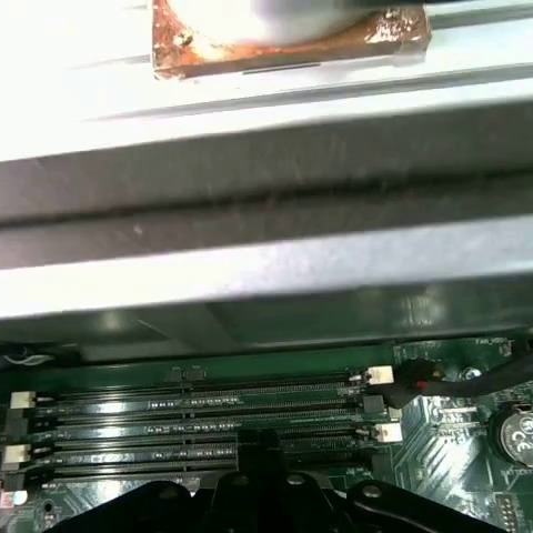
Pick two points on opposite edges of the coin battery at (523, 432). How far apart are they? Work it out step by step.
Actual size ≈ 2.1 cm
Edge pixels: (523, 406), (523, 465)
Size in the image = 465 - 406 = 59 px
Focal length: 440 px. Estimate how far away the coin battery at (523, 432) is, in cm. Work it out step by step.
Distance from the camera = focal length · actual size / size in the image = 440 · 2.1 / 59 = 15.7 cm
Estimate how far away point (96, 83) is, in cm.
26.1
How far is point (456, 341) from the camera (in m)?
0.183
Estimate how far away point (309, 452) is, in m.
0.174
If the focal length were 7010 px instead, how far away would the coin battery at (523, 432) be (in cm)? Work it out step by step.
Distance from the camera = focal length · actual size / size in the image = 7010 · 2.1 / 59 = 249.5 cm
